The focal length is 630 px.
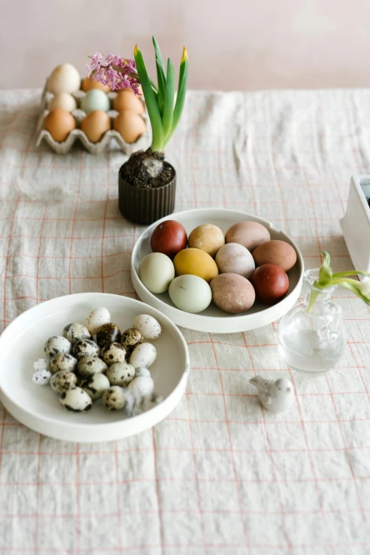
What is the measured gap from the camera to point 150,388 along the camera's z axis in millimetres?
887

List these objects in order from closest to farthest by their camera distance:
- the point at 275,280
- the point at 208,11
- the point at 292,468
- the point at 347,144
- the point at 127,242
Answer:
the point at 292,468 → the point at 275,280 → the point at 127,242 → the point at 347,144 → the point at 208,11

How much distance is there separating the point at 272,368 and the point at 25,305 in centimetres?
43

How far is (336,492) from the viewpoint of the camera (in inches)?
32.6

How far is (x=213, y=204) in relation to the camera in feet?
4.43

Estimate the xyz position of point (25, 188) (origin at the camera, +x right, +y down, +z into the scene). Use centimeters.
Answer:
(-35, -19, 136)

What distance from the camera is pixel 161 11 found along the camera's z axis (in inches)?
83.3

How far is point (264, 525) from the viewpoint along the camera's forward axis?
0.79 m

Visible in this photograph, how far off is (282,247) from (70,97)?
0.69m

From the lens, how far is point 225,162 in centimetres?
147

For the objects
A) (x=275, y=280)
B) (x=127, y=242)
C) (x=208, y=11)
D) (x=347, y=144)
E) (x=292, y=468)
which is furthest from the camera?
(x=208, y=11)

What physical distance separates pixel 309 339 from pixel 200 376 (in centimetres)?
18

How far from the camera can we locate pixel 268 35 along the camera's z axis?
87.2 inches

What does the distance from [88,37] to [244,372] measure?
159 centimetres

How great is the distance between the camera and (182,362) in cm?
93

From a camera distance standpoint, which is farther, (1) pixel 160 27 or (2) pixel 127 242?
(1) pixel 160 27

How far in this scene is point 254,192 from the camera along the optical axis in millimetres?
1385

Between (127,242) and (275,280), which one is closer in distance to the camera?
(275,280)

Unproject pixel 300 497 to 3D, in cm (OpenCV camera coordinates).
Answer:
(15, 28, 82)

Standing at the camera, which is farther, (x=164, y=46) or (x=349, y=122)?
(x=164, y=46)

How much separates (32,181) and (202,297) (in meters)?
0.57

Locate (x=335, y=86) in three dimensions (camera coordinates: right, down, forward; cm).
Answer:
(57, -72, 238)

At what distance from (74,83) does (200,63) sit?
2.85 ft
